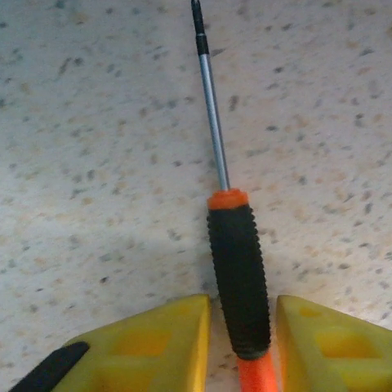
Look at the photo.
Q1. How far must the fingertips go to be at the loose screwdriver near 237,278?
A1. 19 millimetres

